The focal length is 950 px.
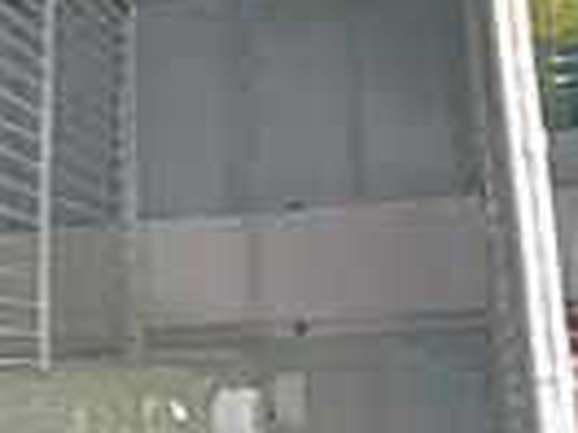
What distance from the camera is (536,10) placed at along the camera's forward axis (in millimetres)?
404

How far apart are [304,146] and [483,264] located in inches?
6.67

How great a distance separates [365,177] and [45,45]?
0.887 feet

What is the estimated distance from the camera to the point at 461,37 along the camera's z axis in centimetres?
74.5

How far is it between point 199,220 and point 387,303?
159 millimetres

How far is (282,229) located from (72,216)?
6.58 inches

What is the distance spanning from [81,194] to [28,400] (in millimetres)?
314

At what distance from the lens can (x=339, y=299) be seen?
2.360ft

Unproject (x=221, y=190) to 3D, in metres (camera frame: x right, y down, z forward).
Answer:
(-0.054, -0.023, 0.768)

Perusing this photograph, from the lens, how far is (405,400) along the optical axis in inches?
28.07

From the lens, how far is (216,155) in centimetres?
77.1

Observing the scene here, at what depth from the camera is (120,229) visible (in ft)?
2.465

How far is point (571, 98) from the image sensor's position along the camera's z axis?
554 mm

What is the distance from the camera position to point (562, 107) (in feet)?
1.834

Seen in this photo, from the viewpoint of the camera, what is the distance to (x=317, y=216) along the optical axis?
0.730 meters

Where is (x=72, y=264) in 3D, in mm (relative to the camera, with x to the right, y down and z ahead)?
(-168, 36, 751)

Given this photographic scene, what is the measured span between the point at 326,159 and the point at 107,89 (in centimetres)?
18.5

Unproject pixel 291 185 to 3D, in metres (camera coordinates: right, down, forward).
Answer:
(0.002, -0.026, 0.759)
